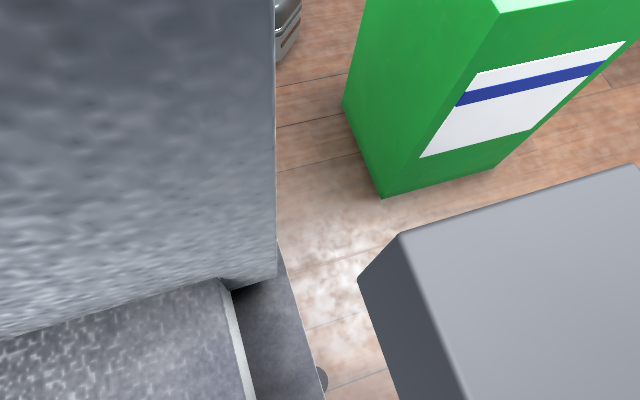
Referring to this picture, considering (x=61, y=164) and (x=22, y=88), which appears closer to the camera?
(x=22, y=88)

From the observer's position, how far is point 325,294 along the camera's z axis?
1102mm

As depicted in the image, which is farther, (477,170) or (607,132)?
(607,132)

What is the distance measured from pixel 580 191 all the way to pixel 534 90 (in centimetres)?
86.8

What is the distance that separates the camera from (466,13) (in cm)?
63.8

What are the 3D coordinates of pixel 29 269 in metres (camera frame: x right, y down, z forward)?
(-0.109, 0.026, 0.147)

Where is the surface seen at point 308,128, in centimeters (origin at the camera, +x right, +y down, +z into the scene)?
(-3.9, -24.0, 130.6)

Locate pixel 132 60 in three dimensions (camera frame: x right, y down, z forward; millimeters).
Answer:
(-36, -27, 75)

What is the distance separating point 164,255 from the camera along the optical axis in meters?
0.181

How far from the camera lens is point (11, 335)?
22.0cm

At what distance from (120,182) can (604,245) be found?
0.135m

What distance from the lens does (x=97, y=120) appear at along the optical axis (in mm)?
86

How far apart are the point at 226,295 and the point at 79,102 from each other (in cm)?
21.7

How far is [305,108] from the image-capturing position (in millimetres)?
1335

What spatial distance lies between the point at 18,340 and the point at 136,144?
0.201 m

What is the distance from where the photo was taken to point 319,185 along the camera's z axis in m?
1.230

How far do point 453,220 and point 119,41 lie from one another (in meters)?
0.086

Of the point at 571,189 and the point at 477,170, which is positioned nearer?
the point at 571,189

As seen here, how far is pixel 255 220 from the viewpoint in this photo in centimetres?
17.7

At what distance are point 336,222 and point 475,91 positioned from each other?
0.570 metres

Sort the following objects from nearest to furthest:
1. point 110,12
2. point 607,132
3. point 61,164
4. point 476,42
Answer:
point 110,12 → point 61,164 → point 476,42 → point 607,132

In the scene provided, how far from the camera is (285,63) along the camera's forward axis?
1.401m

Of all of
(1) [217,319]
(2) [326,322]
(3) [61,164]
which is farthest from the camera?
(2) [326,322]
